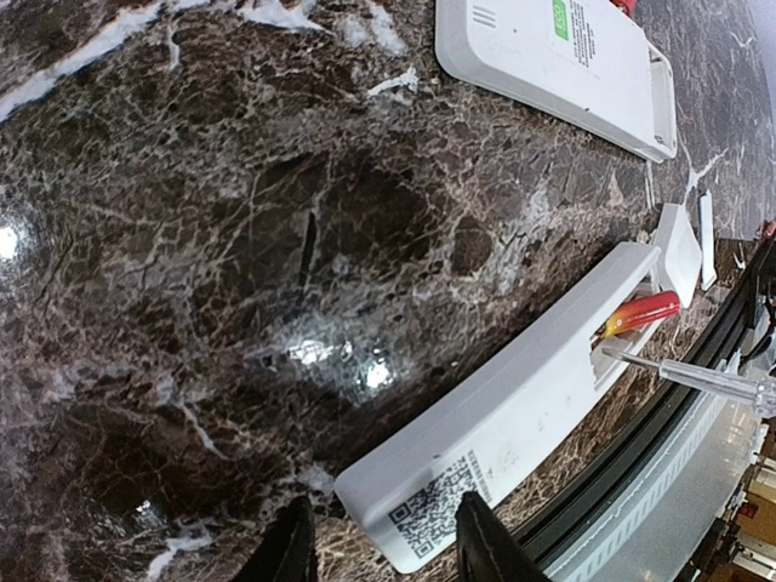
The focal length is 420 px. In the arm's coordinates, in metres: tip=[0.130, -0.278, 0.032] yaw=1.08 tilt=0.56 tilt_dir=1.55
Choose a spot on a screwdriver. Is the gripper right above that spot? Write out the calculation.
Screwdriver: at (712, 382)
Where the gripper would land: (386, 511)
Gap right in the image ≈ 0.093 m
Gap up in the image ≈ 0.023 m
Image right, in the arm's axes = (cos(yaw), sin(yaw)) = (cos(1.08), sin(1.08)) = (0.471, 0.882)
Image up, in the arm's axes = (-sin(yaw), cos(yaw)) = (-0.882, 0.471)
Move = gap right * image right + gap up * image up = 0.093 * (0.471, 0.882) + 0.023 * (-0.882, 0.471) = (0.024, 0.093) m
New position = tip + move = (0.130, -0.278) + (0.024, 0.093) = (0.154, -0.185) m
Distance to move = sqrt(0.024^2 + 0.093^2) = 0.096 m
Lined up (within 0.02 m)? 0.096 >= 0.02, so no
